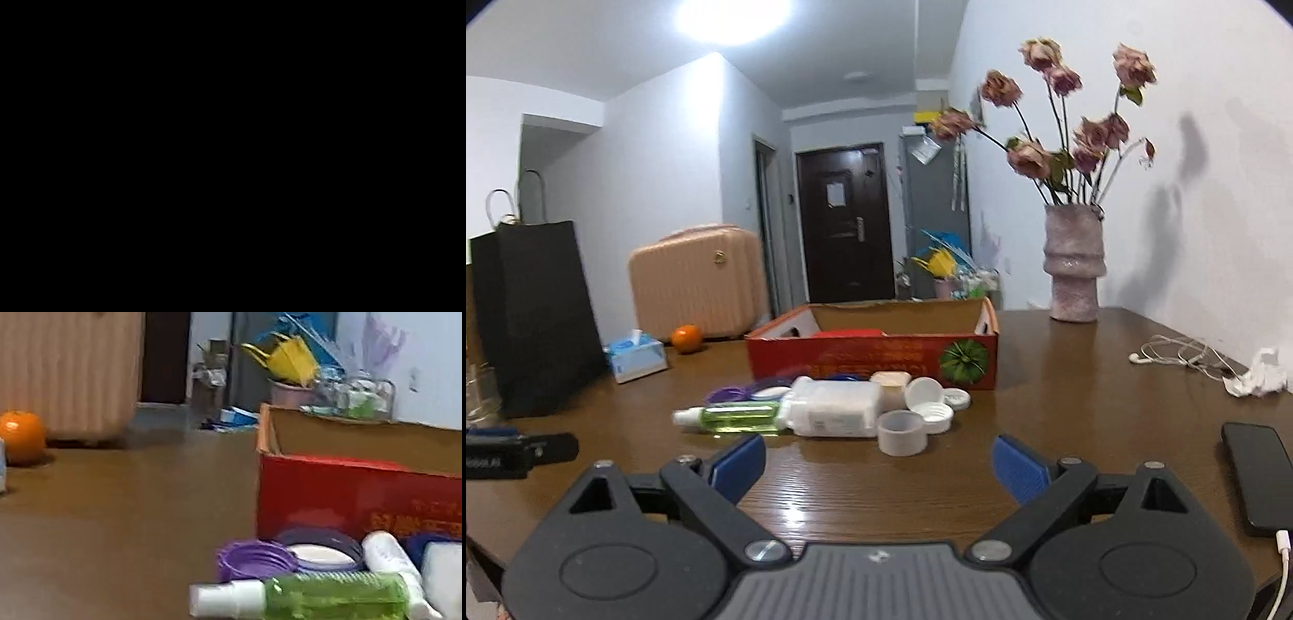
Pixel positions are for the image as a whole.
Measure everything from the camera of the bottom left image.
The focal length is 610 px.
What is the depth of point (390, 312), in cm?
233.5
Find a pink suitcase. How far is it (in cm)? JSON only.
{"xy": [17, 350], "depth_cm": 62.9}
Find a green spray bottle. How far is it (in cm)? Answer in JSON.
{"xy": [311, 601], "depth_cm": 34.3}
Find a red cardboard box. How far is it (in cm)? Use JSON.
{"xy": [432, 500], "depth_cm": 45.2}
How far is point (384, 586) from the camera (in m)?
0.359
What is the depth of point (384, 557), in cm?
40.4
